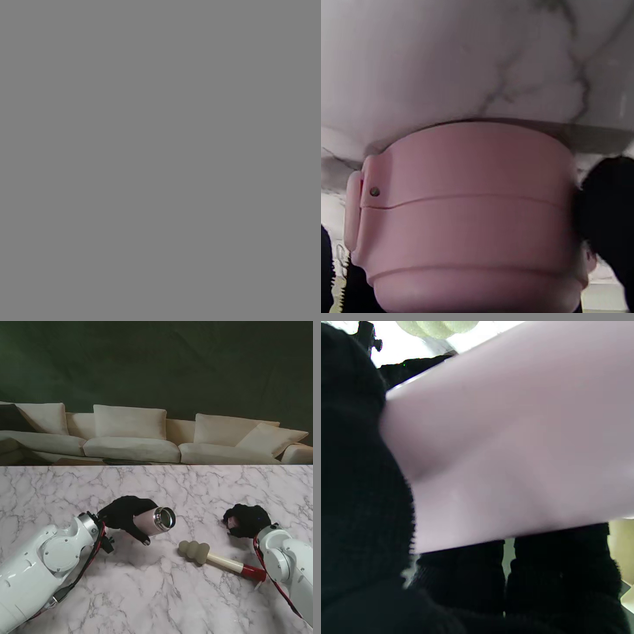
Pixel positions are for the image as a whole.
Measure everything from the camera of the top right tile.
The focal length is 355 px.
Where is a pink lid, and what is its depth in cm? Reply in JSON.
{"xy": [465, 215], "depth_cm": 7.7}
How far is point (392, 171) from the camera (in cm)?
8.9
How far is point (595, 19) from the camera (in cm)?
6.1
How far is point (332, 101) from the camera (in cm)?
8.3
